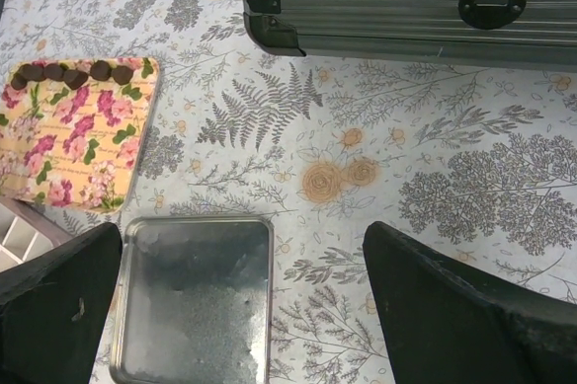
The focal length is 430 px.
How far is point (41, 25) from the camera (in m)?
0.70
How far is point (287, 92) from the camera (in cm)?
48.8
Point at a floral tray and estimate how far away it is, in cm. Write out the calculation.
Pixel: (63, 139)
Edge pixels: (48, 204), (83, 61)
Span in the image = √((83 - 48)² + (204 - 61)²) = 147 px
Real span ≈ 21.5 cm
Depth = focal length · real span / span in the image = 430 · 21.5 / 147 = 62.9 cm
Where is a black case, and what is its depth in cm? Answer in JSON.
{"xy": [468, 1], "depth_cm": 24.7}
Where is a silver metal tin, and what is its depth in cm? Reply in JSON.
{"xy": [192, 325], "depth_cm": 45.8}
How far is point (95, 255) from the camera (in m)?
0.12
